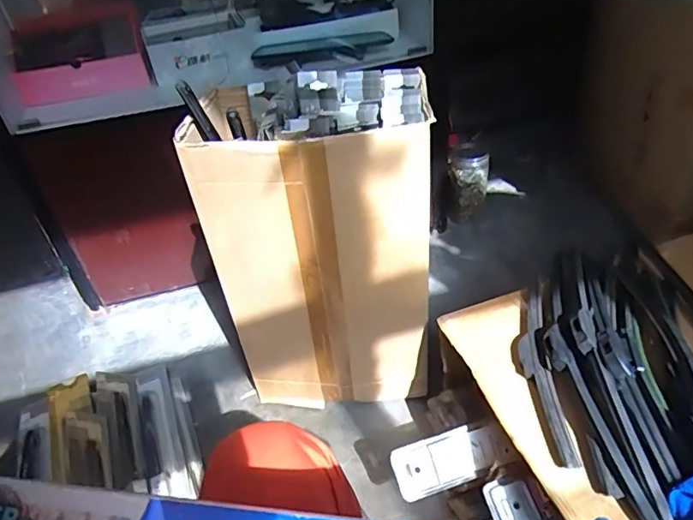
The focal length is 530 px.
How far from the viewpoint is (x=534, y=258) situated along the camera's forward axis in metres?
1.30

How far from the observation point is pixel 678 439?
0.58 m

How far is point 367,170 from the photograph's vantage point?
0.69 metres

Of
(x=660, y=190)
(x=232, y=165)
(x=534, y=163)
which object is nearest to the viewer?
(x=232, y=165)

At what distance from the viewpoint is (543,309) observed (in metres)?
0.81

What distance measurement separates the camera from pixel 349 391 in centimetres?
97.9

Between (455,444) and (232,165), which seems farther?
(455,444)

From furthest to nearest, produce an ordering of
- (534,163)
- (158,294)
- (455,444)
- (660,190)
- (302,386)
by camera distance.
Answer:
1. (534,163)
2. (158,294)
3. (660,190)
4. (302,386)
5. (455,444)

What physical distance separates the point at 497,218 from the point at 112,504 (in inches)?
50.85

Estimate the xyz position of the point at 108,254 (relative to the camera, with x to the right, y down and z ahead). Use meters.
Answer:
(-0.571, -0.012, 1.261)

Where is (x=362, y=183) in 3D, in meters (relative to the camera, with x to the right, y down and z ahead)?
(0.022, -0.101, 0.703)

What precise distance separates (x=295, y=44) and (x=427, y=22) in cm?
30.5

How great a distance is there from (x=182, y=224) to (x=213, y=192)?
56.5 centimetres

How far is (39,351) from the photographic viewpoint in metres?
1.23

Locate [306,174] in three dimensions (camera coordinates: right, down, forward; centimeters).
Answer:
(-5.2, -11.1, 68.7)

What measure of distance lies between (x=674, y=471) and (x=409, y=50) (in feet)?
3.02

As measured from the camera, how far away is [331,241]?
76.3 cm

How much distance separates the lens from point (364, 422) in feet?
3.27

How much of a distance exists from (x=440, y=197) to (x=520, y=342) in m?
0.70

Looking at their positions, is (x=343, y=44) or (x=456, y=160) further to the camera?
(x=456, y=160)

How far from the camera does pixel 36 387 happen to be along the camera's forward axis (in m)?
1.14

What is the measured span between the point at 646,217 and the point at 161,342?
1140 millimetres

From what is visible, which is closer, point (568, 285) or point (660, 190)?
point (568, 285)
